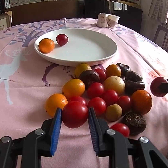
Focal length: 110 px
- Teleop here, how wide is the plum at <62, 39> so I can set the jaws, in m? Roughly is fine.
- ~0.04 m
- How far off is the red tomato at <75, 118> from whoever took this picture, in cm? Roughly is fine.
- ~11 cm
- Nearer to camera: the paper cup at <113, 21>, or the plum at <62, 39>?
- The plum
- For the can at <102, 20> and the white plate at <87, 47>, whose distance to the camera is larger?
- The can
